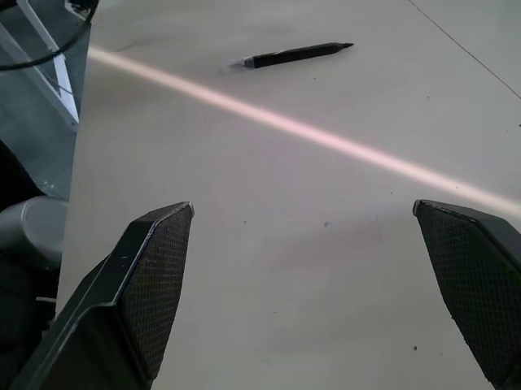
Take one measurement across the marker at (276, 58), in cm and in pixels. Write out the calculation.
Real size ≈ 13.4 cm
Opposite edges: (230, 66), (352, 45)
Apparent size = √((352 - 230)² + (66 - 45)²) = 124 px
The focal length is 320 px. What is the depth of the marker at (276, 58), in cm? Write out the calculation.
Depth = focal length × real size / apparent size = 320 × 13.4 / 124 = 34.6 cm
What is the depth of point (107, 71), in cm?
36.6
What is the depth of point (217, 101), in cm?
31.6
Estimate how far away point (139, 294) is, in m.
0.063
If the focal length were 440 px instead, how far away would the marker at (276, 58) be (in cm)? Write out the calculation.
Depth = focal length × real size / apparent size = 440 × 13.4 / 124 = 47.5 cm
